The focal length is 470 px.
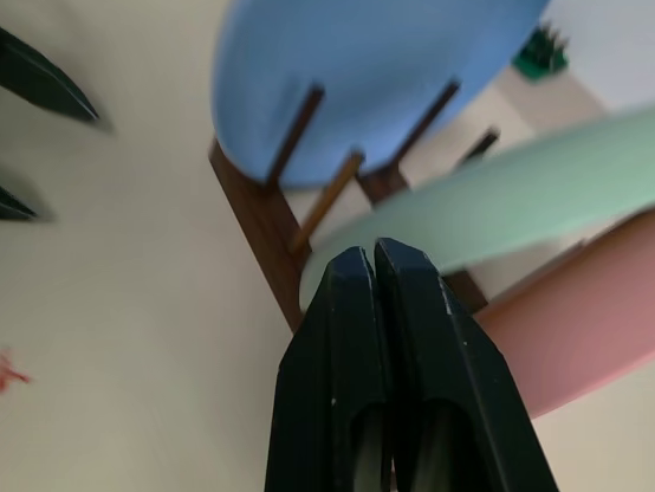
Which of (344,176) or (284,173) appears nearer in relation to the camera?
(344,176)

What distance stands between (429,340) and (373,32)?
20.0 centimetres

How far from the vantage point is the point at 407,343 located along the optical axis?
65 millimetres

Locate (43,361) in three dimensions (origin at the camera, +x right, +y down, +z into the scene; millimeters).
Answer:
(-115, 47, 187)

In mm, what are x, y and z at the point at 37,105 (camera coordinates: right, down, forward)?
(-151, -73, 237)

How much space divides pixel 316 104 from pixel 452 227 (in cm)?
11.3

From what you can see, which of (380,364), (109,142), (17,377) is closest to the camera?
(380,364)

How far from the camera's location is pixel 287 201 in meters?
0.278

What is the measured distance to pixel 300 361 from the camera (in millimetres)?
66

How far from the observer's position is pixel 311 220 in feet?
0.718

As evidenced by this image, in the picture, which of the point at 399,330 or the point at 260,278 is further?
the point at 260,278

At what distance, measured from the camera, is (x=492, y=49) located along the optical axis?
0.882 ft

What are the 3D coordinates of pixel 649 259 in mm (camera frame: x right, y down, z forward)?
(76, 3, 109)

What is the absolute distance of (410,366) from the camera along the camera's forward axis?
0.063 meters

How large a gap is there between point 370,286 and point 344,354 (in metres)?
0.015

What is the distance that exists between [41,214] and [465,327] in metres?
0.214

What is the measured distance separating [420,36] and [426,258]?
20.1 centimetres

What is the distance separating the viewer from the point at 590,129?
0.111 metres

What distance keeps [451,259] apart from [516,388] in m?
0.049

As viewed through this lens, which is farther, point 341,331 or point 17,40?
point 17,40

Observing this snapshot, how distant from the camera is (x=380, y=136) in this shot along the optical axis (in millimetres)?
286

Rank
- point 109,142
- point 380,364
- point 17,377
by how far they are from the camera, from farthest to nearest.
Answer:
point 109,142, point 17,377, point 380,364

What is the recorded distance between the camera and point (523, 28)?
262 millimetres
